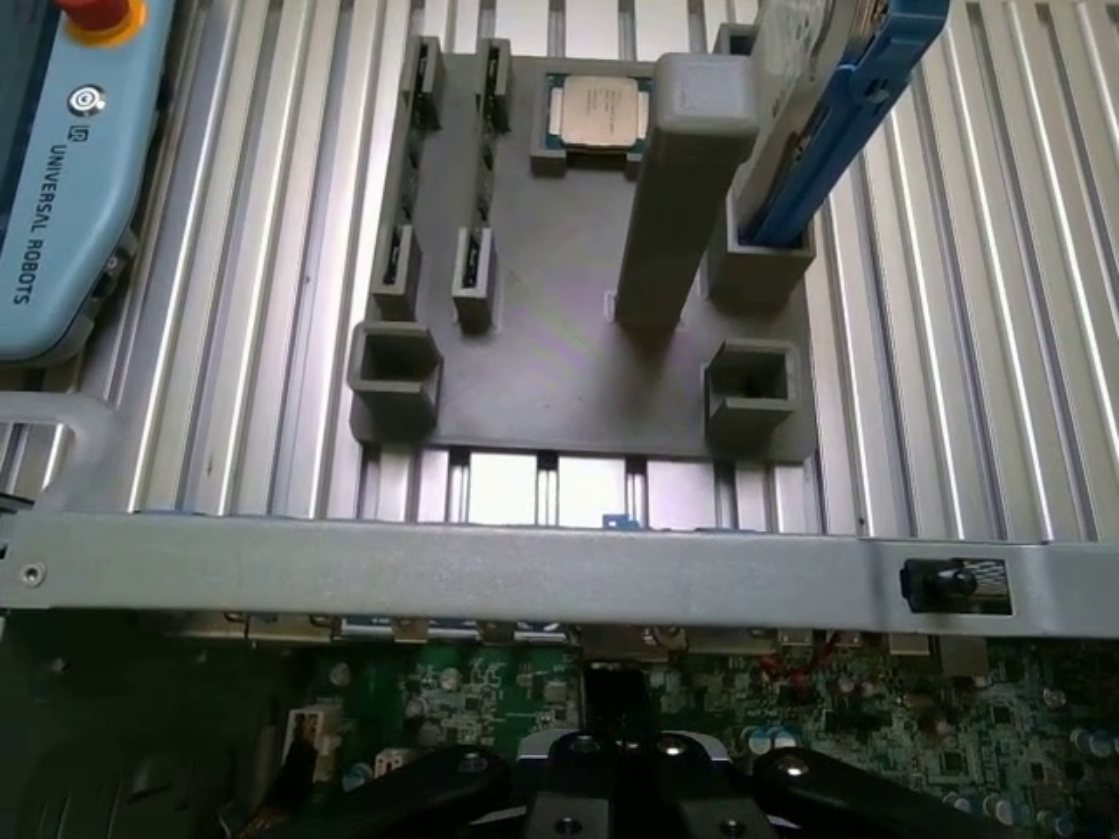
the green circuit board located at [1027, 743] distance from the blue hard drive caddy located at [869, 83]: 9.5 inches
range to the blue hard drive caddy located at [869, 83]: 8.1 inches
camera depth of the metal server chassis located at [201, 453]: 11.9 inches
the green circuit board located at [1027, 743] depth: 10.0 inches
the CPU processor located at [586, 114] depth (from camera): 13.4 inches
